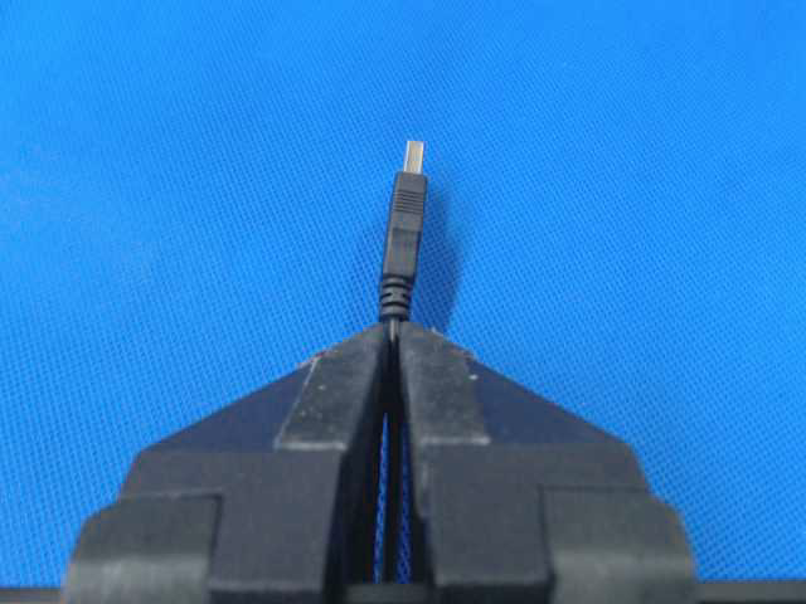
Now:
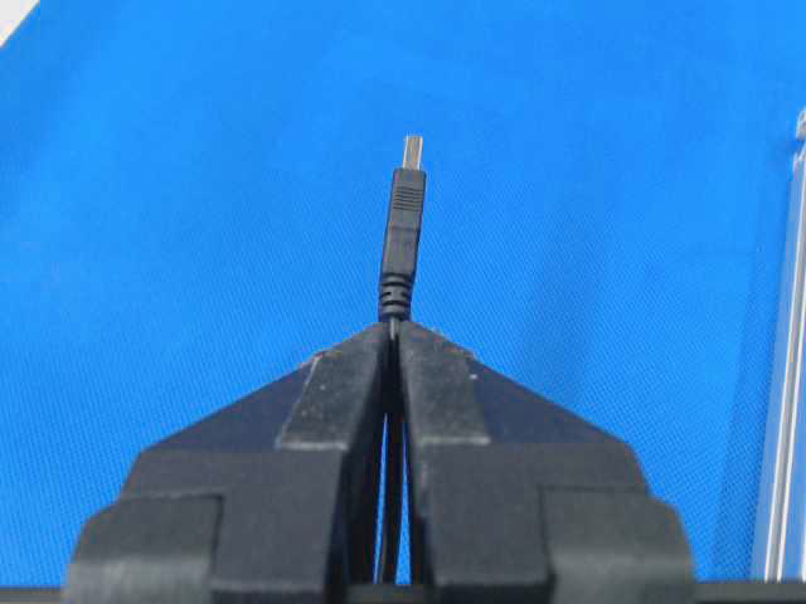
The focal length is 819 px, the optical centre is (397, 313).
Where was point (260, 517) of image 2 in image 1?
on the gripper
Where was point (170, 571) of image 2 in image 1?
on the gripper
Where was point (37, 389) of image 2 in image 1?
out of view
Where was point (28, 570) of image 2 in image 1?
out of view
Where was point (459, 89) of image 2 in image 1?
out of view
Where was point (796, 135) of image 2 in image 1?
out of view
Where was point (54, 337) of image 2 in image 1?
out of view
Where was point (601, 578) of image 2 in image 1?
on the gripper
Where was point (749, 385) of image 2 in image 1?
out of view
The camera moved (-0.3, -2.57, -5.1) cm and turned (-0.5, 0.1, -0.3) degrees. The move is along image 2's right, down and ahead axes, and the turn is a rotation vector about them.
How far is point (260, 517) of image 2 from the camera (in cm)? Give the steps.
Match in image 1: it moves with the camera, so can't triangulate
Depth by eye ≈ 8.0 cm
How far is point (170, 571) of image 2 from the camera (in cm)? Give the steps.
Match in image 1: it moves with the camera, so can't triangulate
Depth by eye ≈ 7.8 cm
